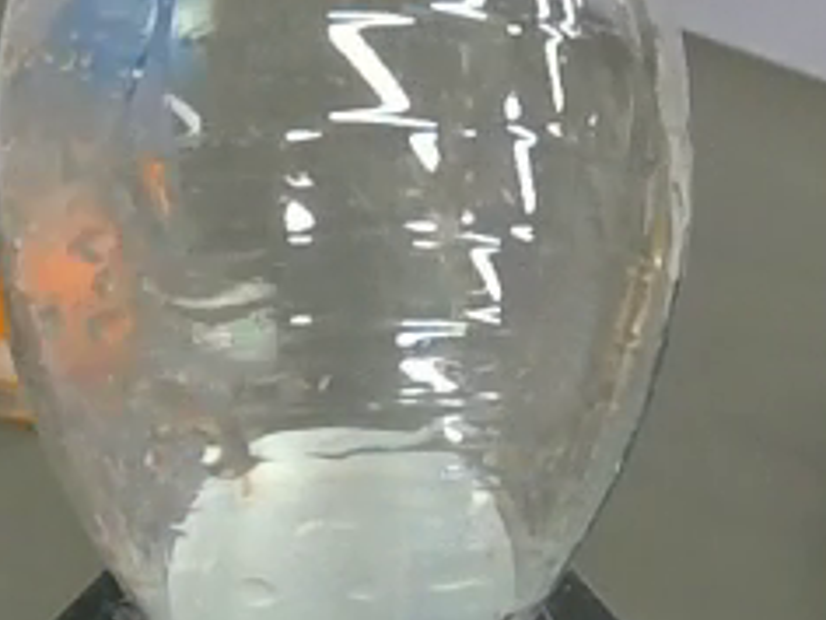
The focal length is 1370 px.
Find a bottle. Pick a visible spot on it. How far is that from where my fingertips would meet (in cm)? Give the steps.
Where the fingertips would meet: at (345, 553), depth: about 14.9 cm
Bottle: at (369, 180), depth: about 8.5 cm
Ahead = object depth - fingertip depth = 8.5 - 14.9 = -6.4 cm
Right of the fingertips: about 0.1 cm
Down from the fingertips: about -3.1 cm
Total distance = sqrt(ahead^2 + right^2 + down^2) = sqrt((-6.4)^2 + 0.1^2 + (-3.1)^2) = 7.1 cm
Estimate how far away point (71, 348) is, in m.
0.091
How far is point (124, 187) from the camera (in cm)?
8.8
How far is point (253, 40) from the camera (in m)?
0.087
